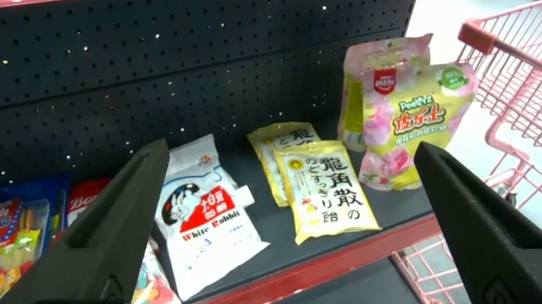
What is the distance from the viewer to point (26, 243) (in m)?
0.44

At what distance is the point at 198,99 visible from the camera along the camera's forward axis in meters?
0.56

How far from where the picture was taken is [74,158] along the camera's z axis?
1.774ft

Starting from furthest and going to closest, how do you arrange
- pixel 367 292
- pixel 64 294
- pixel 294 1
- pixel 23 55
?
pixel 367 292 → pixel 294 1 → pixel 23 55 → pixel 64 294

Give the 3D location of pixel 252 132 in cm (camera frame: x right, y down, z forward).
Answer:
(-3.7, -3.8, 64.2)

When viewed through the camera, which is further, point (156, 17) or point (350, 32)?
point (350, 32)

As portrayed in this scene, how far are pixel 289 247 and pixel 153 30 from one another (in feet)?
1.23

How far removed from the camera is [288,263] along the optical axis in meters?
0.45

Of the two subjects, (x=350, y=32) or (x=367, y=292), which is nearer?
(x=350, y=32)

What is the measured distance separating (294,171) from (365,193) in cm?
12.8

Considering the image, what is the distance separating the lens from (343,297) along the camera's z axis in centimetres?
80.8

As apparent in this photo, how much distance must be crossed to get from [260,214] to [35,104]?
371 mm

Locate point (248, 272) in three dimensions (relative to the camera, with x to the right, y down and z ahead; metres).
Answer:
(-0.031, 0.170, 0.442)

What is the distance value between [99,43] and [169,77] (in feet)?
0.35

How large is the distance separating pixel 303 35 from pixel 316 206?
296mm

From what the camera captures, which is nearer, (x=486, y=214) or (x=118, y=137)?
(x=486, y=214)

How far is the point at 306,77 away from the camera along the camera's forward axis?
618 mm

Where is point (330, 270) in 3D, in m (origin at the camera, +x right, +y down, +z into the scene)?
(0.090, 0.181, 0.479)

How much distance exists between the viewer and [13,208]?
477 millimetres

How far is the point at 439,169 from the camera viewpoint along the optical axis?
0.11 meters

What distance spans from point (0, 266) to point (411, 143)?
1.992 feet

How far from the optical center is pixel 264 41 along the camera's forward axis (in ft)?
1.78

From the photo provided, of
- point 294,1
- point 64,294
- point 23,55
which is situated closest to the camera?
point 64,294
